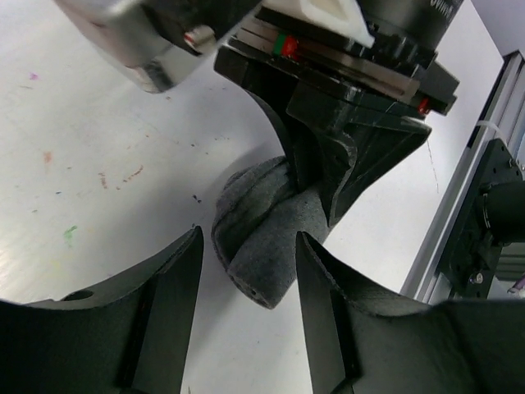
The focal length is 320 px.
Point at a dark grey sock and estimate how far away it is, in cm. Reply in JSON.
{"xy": [261, 213], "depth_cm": 18.8}
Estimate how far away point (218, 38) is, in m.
0.067
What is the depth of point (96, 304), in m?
0.063
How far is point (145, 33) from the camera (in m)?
0.062
